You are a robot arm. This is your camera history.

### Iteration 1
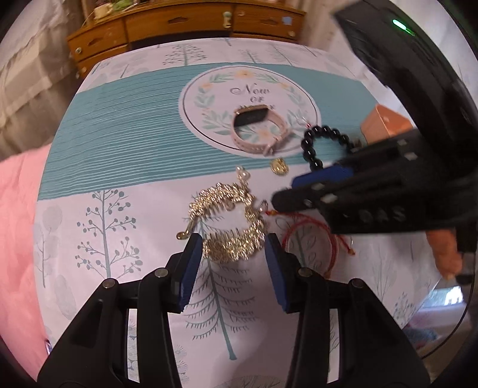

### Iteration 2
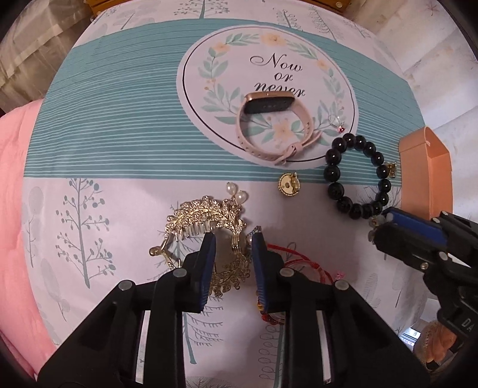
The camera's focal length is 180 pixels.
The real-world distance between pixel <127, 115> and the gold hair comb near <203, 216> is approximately 12cm.
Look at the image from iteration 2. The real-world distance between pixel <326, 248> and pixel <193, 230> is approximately 11cm.
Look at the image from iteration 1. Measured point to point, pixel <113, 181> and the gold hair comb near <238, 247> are 15cm apart.
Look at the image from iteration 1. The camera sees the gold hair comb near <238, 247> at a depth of 15cm.
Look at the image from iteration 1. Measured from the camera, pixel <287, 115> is 23cm away.
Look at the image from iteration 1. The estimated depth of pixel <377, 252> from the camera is 16cm.
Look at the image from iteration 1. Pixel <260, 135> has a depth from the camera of 21cm.
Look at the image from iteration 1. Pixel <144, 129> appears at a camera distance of 20cm.
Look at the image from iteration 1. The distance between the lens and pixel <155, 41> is 60cm.
